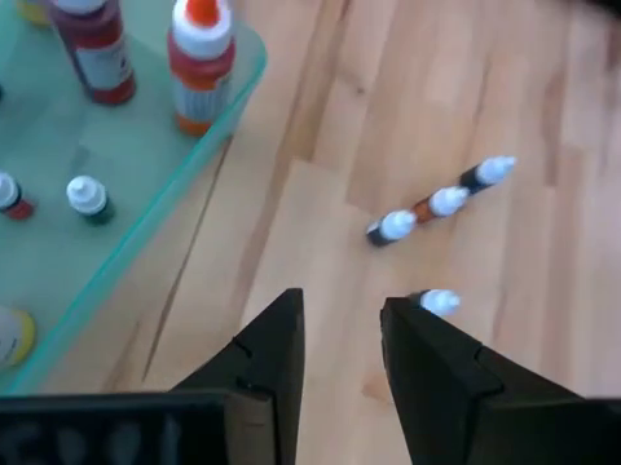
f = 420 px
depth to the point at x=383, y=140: 0.321 meters
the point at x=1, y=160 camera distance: 0.247 meters
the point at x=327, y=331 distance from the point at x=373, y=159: 0.131 meters
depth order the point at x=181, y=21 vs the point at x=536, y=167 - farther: the point at x=536, y=167
